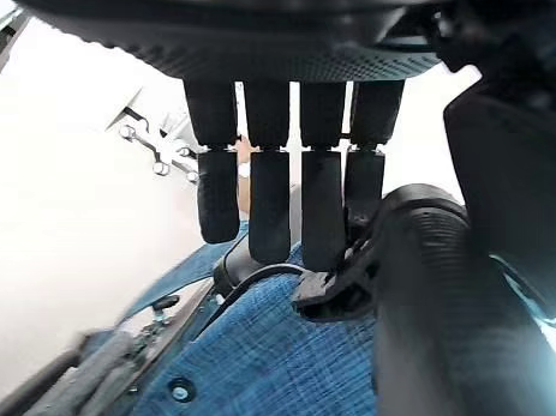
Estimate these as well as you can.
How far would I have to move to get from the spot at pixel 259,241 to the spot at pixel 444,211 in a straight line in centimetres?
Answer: 6.5 cm
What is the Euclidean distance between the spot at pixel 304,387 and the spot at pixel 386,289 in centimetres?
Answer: 10.3 cm
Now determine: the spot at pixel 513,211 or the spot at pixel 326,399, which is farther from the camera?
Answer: the spot at pixel 326,399
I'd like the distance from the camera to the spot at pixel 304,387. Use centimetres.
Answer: 14.6 cm
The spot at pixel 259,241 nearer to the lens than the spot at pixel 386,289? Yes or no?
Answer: no
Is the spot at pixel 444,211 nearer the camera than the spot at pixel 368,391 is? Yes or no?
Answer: yes
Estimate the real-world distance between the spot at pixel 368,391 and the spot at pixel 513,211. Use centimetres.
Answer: 9.8 cm
